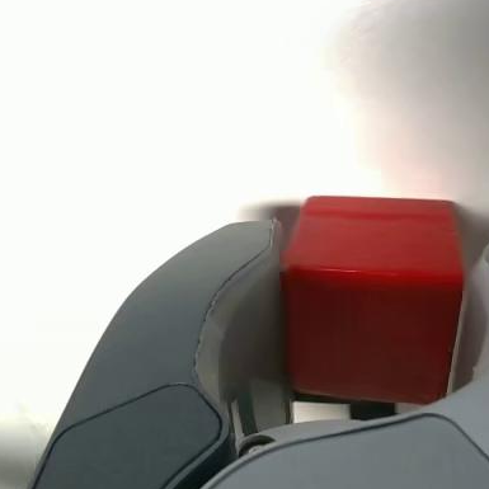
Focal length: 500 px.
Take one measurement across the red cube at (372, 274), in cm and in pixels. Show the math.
Real size ≈ 5.3 cm
Edges: (367, 399), (376, 199)
Apparent size = √((376 − 367)² + (399 − 199)²) = 200 px
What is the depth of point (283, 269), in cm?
11.0
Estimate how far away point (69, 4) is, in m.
0.13
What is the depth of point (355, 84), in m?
0.13
